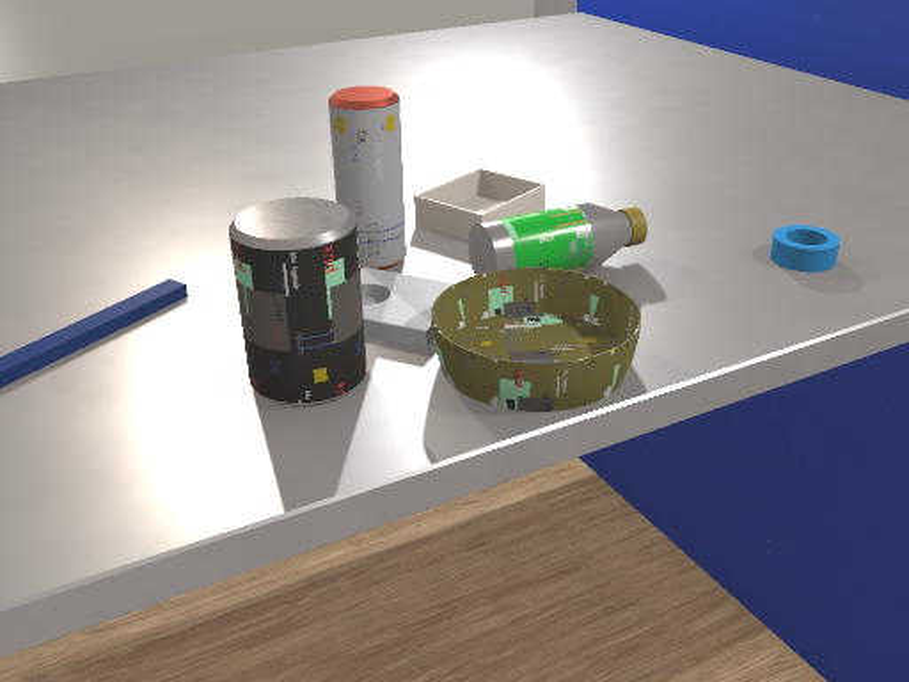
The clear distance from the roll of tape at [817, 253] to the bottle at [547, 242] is 10.0 cm.
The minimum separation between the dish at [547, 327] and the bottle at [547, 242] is 2.7 cm.
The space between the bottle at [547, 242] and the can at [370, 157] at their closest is 5.5 cm.
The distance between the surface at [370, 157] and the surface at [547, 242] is 14.5 cm.
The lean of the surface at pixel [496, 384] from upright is 9 degrees.
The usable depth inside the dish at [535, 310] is 3.3 cm.
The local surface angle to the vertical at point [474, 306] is 10 degrees.
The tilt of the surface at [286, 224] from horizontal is 0 degrees.
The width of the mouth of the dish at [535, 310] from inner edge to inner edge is 13.1 cm.
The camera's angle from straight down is 61 degrees.
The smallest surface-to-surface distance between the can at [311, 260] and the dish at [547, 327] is 4.3 cm.
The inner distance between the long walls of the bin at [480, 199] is 7.1 cm.
